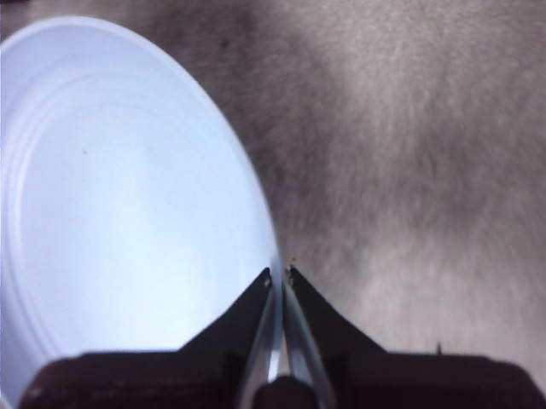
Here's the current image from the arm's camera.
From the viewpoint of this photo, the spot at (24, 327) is 19.4 cm away.
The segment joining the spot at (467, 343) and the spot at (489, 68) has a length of 10.5 cm.
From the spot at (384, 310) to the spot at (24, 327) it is 17.7 cm.
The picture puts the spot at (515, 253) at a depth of 14.3 cm.
